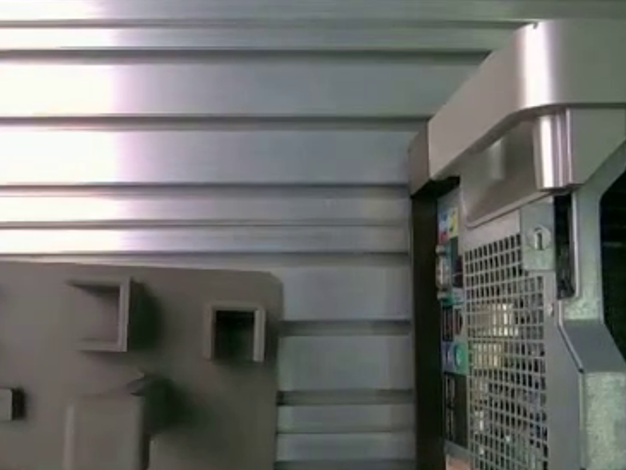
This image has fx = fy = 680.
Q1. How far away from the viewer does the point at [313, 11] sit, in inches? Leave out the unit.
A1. 16.3

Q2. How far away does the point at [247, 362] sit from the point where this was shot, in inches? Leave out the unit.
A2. 14.8

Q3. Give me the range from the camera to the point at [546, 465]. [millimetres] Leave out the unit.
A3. 248

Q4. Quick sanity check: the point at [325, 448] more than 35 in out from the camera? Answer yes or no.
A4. no

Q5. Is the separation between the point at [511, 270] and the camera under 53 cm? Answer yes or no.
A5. yes

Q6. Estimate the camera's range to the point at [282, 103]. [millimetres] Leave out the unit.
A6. 404

